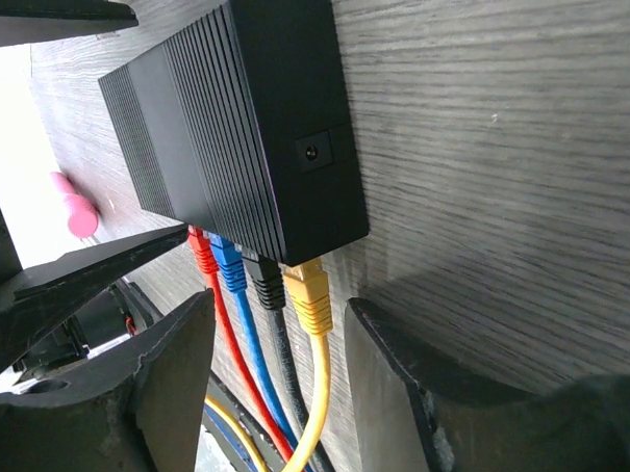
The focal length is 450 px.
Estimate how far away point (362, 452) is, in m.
0.114
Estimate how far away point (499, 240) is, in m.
0.097
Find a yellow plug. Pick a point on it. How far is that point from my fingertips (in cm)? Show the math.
Where the fingertips would meet: at (275, 302), depth ≈ 14.9 cm
Yellow plug: at (313, 306), depth ≈ 14.2 cm
Forward = object depth - fingertip depth = 14.2 - 14.9 = -0.7 cm
Right of the fingertips ≈ 1.2 cm
Down from the fingertips ≈ 0.1 cm
Distance = √(forward² + right² + down²) = √((-0.7)² + 1.2² + 0.1²) = 1.4 cm
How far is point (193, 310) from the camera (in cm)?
12.2
